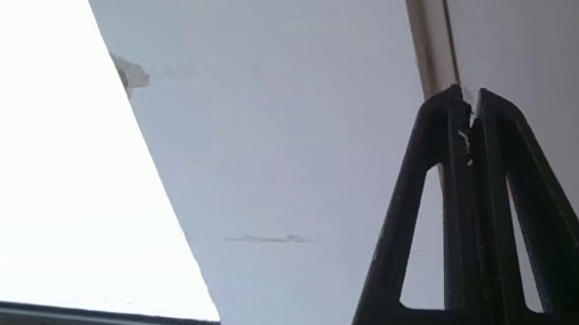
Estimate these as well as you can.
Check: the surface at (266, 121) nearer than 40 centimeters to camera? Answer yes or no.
No
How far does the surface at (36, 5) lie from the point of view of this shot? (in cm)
Approx. 99.0 centimeters
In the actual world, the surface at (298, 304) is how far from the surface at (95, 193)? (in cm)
Approx. 39.5 centimeters
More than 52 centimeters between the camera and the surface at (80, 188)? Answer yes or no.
Yes
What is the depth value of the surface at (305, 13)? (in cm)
Approx. 73.7 centimeters
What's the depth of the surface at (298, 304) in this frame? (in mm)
Approx. 984 millimeters
